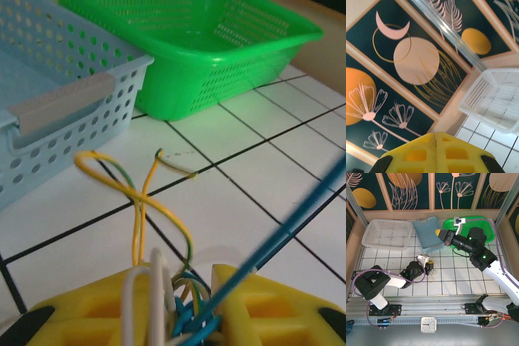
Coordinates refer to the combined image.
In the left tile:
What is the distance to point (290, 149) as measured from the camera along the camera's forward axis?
350 mm

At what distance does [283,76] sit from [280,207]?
0.35 metres

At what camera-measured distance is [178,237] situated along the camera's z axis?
0.22 meters

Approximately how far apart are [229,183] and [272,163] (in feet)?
0.24

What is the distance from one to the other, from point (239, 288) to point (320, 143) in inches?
14.24

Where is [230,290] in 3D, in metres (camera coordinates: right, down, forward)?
(0.015, 0.029, 0.071)

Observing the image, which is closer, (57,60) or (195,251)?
(195,251)

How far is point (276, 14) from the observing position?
48.5 cm

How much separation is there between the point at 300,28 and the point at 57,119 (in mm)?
447

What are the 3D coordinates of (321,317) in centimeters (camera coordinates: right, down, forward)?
(3.2, 3.1, 6.0)

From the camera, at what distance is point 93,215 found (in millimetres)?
217

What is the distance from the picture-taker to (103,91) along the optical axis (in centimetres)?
20.2

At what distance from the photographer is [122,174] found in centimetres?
25.2

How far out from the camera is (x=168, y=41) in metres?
0.50

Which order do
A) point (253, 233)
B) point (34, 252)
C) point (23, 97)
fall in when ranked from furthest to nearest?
point (23, 97) > point (253, 233) > point (34, 252)

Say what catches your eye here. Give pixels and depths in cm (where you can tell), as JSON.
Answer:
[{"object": "cables", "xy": [140, 198]}, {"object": "green basket", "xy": [188, 87], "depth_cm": 28.3}, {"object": "blue basket", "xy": [59, 101], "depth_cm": 17.1}, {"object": "blue strand", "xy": [297, 216]}]

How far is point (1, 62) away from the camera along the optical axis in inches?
13.06
